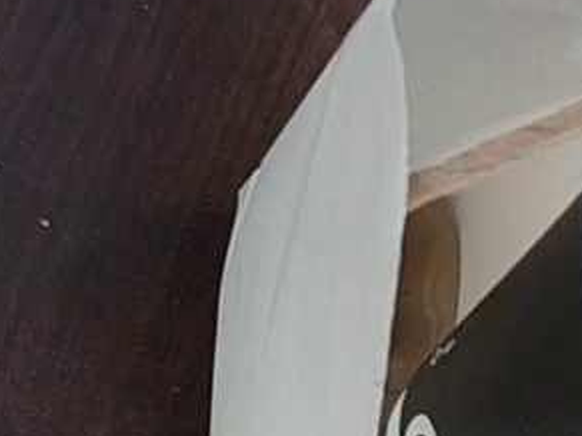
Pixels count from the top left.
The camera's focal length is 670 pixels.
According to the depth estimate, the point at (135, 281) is 40 centimeters from the camera.
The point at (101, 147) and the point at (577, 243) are 36 centimeters apart.
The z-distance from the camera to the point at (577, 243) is 10 centimeters.
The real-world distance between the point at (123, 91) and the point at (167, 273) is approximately 12 centimeters.
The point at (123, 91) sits 43 centimeters from the camera.
